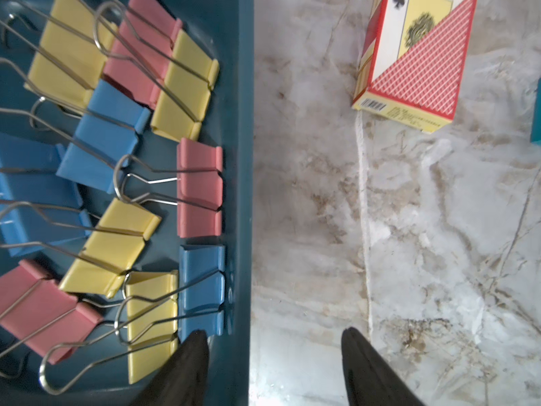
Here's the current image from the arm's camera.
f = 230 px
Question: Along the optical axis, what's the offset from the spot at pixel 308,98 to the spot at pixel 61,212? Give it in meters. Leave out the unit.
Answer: -0.037

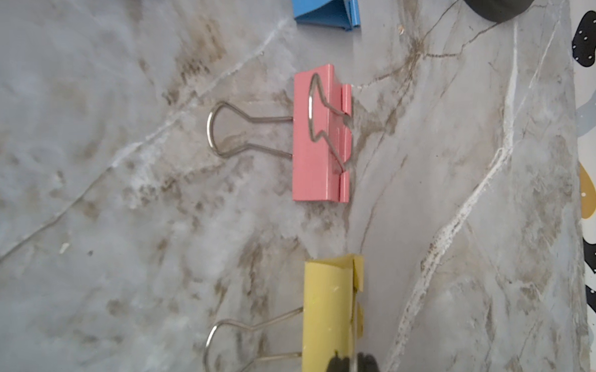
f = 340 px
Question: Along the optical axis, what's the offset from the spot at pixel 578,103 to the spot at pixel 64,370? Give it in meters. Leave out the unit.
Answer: -0.182

